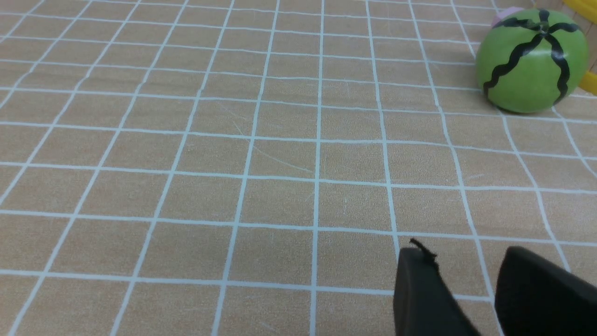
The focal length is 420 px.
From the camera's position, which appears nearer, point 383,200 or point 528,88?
point 383,200

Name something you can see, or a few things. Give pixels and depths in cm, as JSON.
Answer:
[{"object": "melon ball", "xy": [532, 61], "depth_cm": 30.1}]

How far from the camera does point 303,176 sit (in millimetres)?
288

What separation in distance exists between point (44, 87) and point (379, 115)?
280 mm

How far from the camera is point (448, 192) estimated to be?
281 mm

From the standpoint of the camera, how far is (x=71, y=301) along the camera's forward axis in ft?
0.715

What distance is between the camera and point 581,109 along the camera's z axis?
1.160 ft

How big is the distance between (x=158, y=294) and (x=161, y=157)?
0.356ft

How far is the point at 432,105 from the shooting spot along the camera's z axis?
353mm

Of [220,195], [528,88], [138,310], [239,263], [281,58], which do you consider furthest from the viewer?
[281,58]

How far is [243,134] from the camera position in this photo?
31.9cm

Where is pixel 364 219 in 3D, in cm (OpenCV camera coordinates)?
(4.0, 2.9, 26.2)

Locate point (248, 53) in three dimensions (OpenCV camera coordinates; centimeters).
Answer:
(-5.0, -11.5, 40.6)

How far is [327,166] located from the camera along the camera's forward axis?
296mm

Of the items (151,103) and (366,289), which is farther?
(151,103)

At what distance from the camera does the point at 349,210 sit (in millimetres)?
267

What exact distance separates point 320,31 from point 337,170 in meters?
0.212

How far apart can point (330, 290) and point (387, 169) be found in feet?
0.344
